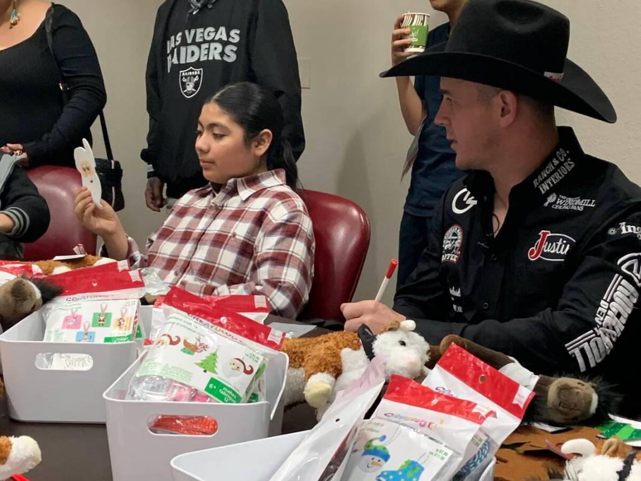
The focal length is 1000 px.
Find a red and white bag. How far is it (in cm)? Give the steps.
Pixel: (204, 354)
Edge pixels: (142, 363), (281, 344)
Size in pixels = sqrt((281 - 142)**2 + (363 - 344)**2) = 140 px
Actual size ~ 19.2 cm
Depth = focal length * actual size / size in pixels = 1000 * 19.2 / 140 = 137.1 cm
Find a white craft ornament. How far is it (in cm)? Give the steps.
Pixel: (88, 171)
Edge pixels: (82, 139), (98, 207)
Size in pixels = sqrt((98 - 82)**2 + (207 - 139)**2) = 70 px
Actual size ~ 13.3 cm
Depth = focal length * actual size / size in pixels = 1000 * 13.3 / 70 = 190.0 cm
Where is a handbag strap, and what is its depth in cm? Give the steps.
Pixel: (63, 85)
Edge pixels: (47, 10), (112, 159)
Size in pixels = sqrt((112 - 47)**2 + (159 - 10)**2) = 163 px
Actual size ~ 46.0 cm
Depth = focal length * actual size / size in pixels = 1000 * 46.0 / 163 = 282.2 cm
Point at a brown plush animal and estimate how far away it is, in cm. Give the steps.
Pixel: (550, 389)
Edge pixels: (441, 344), (615, 411)
Size in pixels = sqrt((615 - 441)**2 + (411 - 344)**2) = 186 px
Actual size ~ 26.4 cm
Depth = focal length * actual size / size in pixels = 1000 * 26.4 / 186 = 141.9 cm
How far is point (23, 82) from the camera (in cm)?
275.4
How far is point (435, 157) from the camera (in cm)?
259.2
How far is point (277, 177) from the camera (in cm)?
233.6
